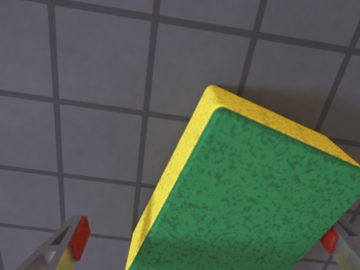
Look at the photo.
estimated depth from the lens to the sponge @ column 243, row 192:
10 centimetres
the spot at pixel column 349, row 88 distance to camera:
12 centimetres
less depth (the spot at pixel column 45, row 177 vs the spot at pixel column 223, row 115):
The spot at pixel column 223, row 115
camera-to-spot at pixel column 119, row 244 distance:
16 centimetres
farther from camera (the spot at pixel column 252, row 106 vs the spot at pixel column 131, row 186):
The spot at pixel column 131, row 186
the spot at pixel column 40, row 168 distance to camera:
14 centimetres
